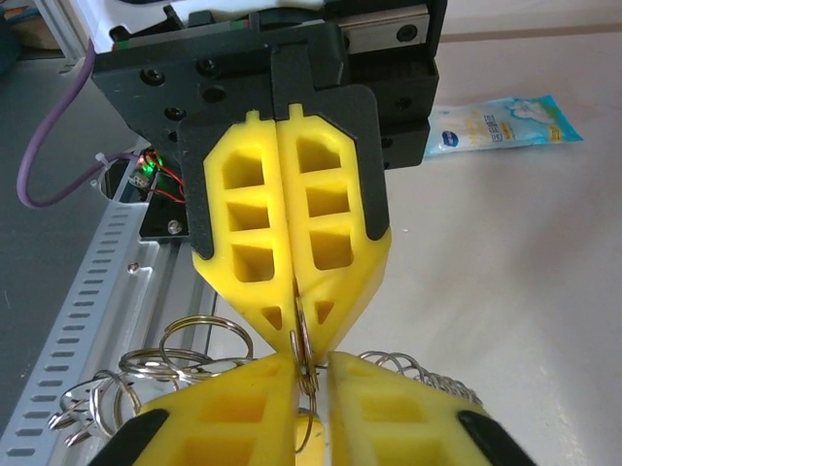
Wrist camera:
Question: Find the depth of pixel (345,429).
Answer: Roughly 5.9cm

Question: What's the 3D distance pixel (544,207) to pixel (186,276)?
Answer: Roughly 33.3cm

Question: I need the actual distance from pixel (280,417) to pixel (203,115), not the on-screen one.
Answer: Roughly 7.8cm

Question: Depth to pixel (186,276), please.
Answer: Roughly 33.1cm

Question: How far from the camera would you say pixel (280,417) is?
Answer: Roughly 6.2cm

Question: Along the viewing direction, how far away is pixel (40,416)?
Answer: Roughly 26.4cm

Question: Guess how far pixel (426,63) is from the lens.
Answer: Roughly 12.5cm

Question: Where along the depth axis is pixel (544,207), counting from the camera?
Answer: Roughly 35.3cm

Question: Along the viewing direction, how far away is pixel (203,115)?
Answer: Roughly 10.3cm

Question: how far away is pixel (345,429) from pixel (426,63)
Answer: Roughly 11.3cm

